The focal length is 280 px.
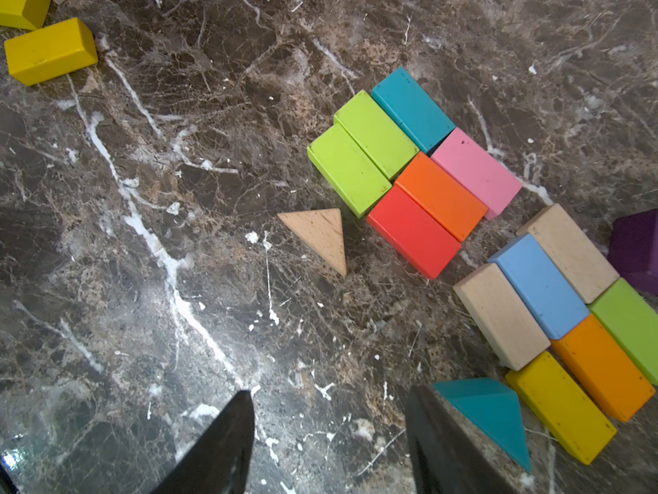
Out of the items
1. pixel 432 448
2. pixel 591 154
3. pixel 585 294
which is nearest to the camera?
pixel 432 448

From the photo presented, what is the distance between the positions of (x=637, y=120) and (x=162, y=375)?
39.6cm

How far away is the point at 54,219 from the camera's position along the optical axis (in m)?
0.21

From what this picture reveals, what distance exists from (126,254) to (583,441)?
0.33 metres

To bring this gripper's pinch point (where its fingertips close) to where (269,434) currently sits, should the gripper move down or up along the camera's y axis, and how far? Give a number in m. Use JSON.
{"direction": "down", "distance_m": 0.067}

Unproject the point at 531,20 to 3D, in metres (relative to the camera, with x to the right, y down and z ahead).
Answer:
(0.167, -0.174, 0.224)

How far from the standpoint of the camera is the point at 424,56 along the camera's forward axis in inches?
8.72

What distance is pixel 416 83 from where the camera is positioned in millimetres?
202

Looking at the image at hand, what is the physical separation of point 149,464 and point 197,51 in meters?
0.29

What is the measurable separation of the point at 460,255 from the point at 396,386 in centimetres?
9.7

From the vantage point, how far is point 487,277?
7.18 inches

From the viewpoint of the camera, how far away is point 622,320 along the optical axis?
176 millimetres

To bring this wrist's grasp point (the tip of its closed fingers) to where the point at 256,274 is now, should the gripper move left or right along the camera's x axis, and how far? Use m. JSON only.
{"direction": "left", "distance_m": 0.054}

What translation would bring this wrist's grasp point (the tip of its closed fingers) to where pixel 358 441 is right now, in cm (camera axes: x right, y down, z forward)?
(1.8, 7.0, 8.9)

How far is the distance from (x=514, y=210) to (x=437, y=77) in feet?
0.38

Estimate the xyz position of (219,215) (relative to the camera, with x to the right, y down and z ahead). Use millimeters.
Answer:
(-82, -22, 208)

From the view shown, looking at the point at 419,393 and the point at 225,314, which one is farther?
the point at 225,314

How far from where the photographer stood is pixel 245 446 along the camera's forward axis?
0.283ft

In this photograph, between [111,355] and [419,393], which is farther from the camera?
[111,355]

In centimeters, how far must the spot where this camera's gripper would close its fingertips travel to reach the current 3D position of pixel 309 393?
10.5

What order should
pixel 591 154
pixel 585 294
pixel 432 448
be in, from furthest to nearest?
1. pixel 591 154
2. pixel 585 294
3. pixel 432 448

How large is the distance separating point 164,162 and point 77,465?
20.3 centimetres

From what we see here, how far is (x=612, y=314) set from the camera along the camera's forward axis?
177mm

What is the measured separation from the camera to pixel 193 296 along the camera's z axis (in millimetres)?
200

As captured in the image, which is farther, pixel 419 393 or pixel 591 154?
pixel 591 154

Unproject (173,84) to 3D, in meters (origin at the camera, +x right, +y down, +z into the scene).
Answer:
(-0.125, -0.122, 0.223)

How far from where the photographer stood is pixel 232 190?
0.21 m
